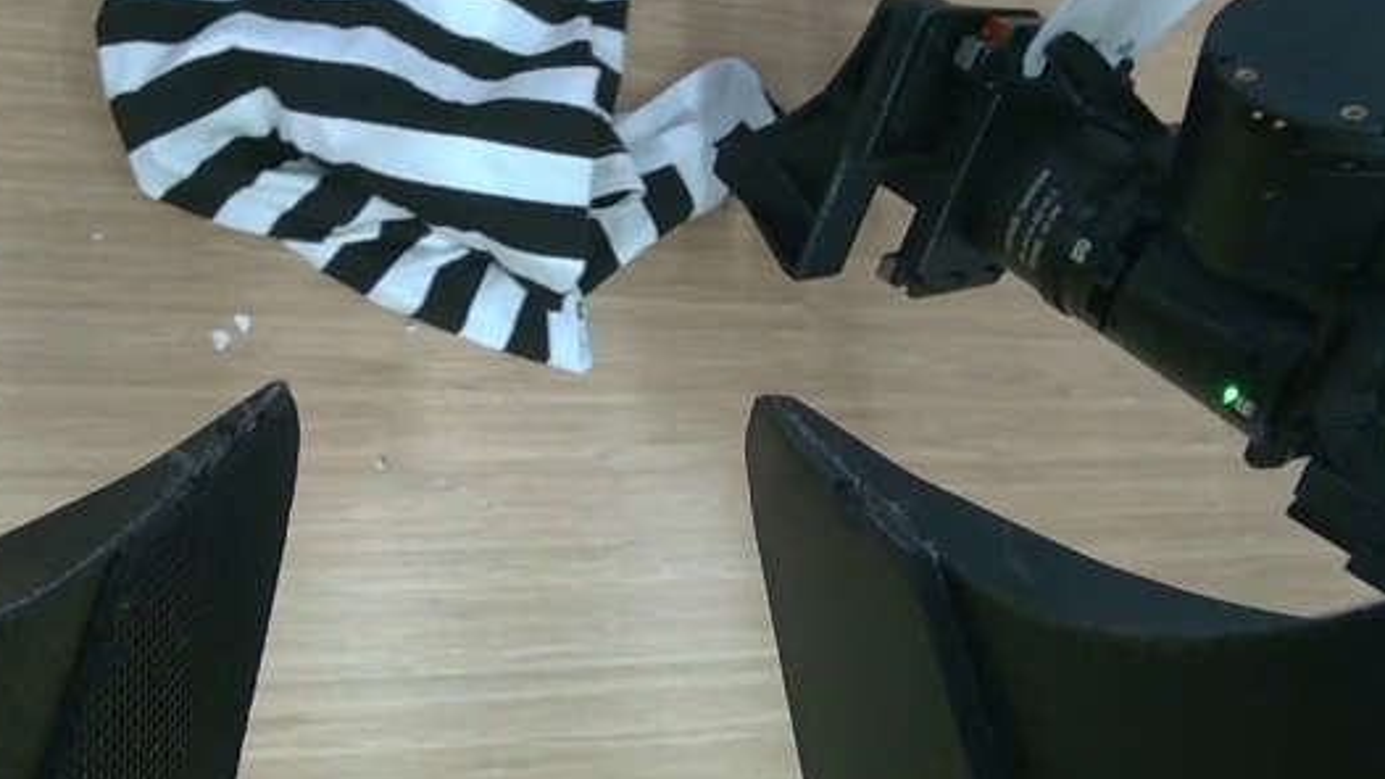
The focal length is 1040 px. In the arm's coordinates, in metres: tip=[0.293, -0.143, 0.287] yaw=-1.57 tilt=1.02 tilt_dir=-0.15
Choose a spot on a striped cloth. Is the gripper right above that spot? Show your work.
Striped cloth: at (359, 32)
Where the gripper would land: (365, 419)
Gap right in the image ≈ -0.010 m
Gap up in the image ≈ 0.139 m
Image right, in the arm's axes = (cos(yaw), sin(yaw)) = (cos(-1.57), sin(-1.57)) = (0.001, -1.000)
Image up, in the arm's axes = (-sin(yaw), cos(yaw)) = (1.000, 0.001)
Move = gap right × image right + gap up × image up = -0.010 × (0.001, -1.000) + 0.139 × (1.000, 0.001) = (0.139, 0.010) m
Goal = tip + move = (0.293, -0.143) + (0.139, 0.010) = (0.432, -0.133) m
Distance to move = √(0.139² + 0.010²) = 0.139 m
Lined up (within 0.02 m)? 0.139 ≥ 0.02, so no
